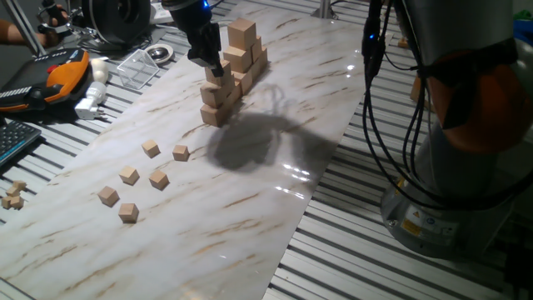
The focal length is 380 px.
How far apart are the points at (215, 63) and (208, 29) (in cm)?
7.2
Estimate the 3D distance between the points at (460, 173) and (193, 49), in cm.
54.0
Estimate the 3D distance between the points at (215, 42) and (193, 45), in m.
0.066
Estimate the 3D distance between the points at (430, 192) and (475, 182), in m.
0.073
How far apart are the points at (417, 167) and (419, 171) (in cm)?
0.7
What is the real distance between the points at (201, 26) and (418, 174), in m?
0.493
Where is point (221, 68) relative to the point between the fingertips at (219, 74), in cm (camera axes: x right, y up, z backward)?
0.5, 1.1, 0.7
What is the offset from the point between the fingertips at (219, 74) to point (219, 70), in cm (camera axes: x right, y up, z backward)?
0.3, 0.5, 2.1
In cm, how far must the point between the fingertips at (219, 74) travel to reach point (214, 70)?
2.9
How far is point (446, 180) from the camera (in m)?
0.657
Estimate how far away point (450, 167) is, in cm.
65.8
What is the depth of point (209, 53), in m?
0.795
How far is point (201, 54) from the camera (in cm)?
76.1
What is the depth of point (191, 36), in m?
0.750
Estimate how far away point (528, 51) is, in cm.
53.4
